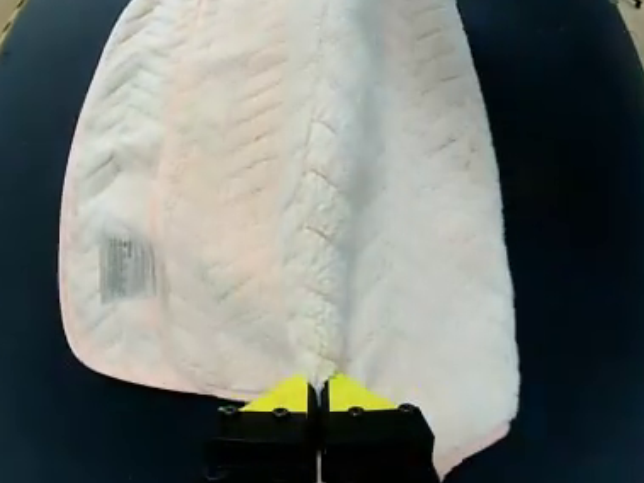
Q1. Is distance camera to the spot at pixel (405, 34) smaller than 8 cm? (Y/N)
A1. N

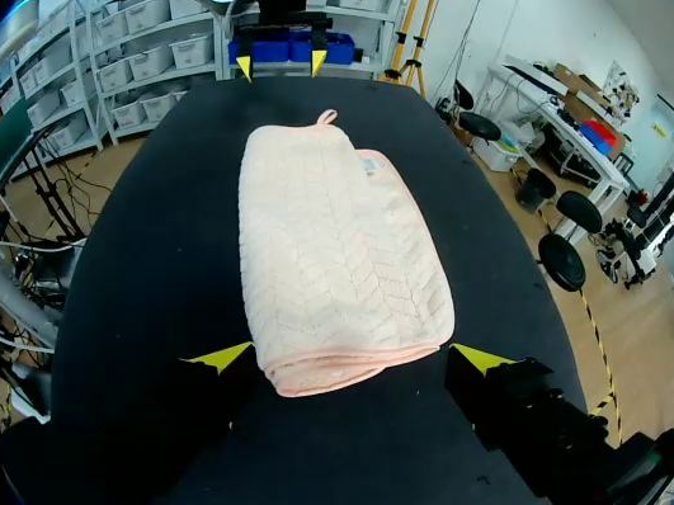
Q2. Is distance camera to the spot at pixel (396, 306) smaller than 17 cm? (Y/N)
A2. N

